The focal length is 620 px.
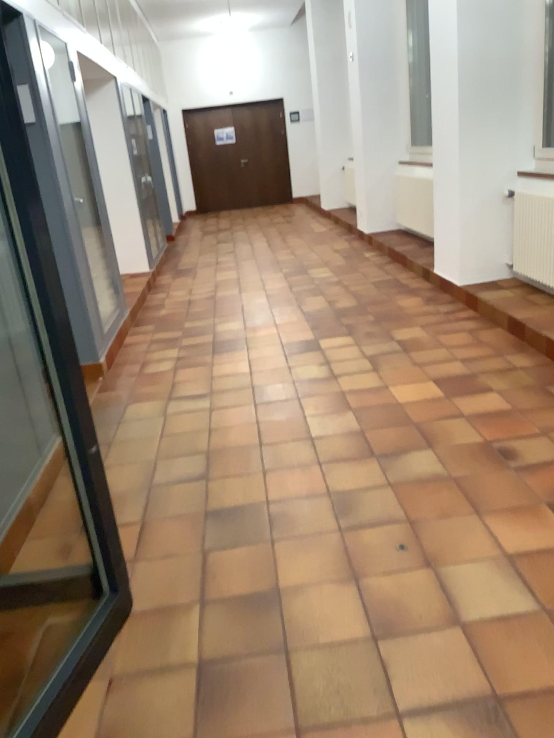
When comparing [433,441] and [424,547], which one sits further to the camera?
[433,441]

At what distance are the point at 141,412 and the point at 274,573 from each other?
1677 mm

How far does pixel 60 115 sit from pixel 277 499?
9.37ft

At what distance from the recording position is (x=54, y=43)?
383cm

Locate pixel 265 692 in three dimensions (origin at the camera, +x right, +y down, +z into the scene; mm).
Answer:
(-27, 872, 1629)

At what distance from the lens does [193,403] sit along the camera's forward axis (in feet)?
11.5

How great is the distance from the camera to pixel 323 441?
2904mm

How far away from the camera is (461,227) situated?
473 centimetres

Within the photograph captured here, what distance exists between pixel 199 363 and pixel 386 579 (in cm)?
243

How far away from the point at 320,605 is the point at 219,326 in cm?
315

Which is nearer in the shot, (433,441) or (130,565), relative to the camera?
(130,565)

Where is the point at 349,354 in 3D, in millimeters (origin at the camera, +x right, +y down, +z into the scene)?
(469, -40, 3955)

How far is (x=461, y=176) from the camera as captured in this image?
15.1 ft

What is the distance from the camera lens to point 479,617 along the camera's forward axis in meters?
1.76

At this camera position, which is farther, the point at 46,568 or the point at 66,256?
the point at 66,256

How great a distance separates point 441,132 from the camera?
4.86 m

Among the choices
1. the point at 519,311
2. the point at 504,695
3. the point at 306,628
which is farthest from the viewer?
the point at 519,311

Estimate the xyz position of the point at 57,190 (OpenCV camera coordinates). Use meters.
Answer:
(-1.29, -1.01, 3.67)

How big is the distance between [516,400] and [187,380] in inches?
75.4

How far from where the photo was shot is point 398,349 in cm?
395

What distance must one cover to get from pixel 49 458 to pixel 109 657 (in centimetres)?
114

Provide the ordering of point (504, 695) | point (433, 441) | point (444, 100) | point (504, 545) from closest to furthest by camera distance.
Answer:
point (504, 695)
point (504, 545)
point (433, 441)
point (444, 100)

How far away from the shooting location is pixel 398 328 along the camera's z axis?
14.2 ft
